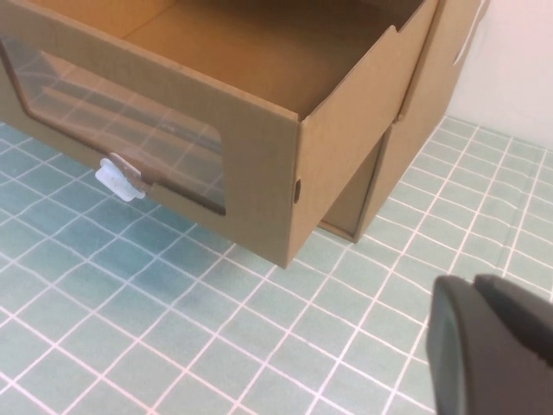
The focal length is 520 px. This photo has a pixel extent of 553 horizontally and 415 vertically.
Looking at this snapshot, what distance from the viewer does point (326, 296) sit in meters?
0.482

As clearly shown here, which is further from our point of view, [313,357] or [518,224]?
[518,224]

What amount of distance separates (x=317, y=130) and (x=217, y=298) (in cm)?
24.3

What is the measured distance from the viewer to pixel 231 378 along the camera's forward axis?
1.335ft

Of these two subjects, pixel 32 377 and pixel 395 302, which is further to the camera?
pixel 395 302

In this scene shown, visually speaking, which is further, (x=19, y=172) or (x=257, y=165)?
(x=19, y=172)

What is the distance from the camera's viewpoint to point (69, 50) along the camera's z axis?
30.2 centimetres

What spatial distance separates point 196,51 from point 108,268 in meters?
0.219

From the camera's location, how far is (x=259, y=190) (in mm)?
292

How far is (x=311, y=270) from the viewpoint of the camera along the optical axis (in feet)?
1.658

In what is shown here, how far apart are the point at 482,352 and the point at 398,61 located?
303 millimetres

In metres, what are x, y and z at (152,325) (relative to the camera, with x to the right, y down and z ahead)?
(-0.097, 0.093, 0.436)

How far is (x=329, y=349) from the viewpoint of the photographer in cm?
43.7

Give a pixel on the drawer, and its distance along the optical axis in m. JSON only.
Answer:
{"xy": [260, 104], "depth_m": 0.247}

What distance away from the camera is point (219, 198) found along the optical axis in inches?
13.02

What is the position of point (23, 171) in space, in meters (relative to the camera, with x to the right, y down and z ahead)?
(-0.267, -0.045, 0.572)

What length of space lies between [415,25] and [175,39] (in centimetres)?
24.9

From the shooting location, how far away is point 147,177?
359 millimetres
